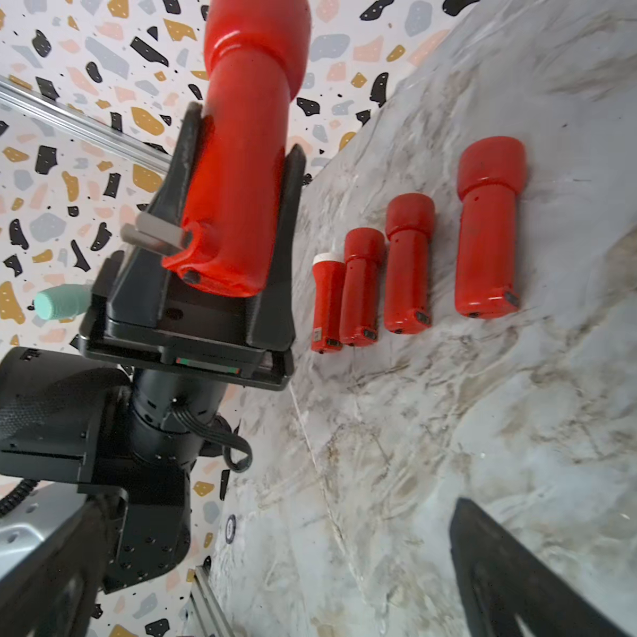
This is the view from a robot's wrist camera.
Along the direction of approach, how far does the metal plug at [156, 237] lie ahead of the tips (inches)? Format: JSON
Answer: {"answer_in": 1.9}
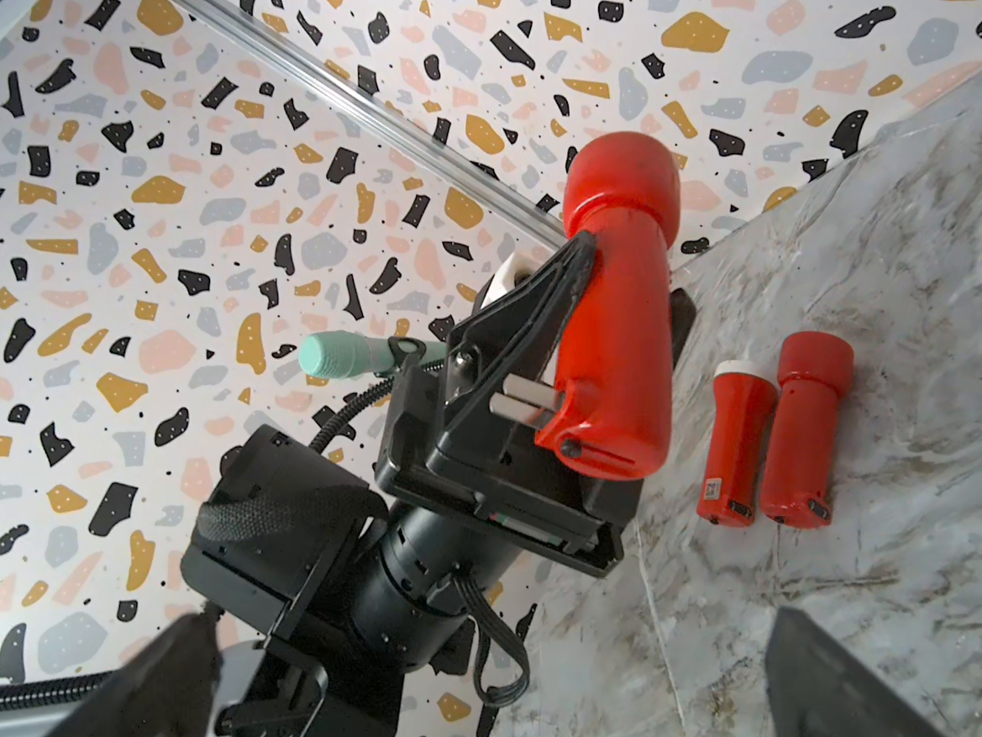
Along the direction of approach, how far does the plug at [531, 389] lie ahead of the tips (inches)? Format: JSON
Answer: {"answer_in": 3.4}
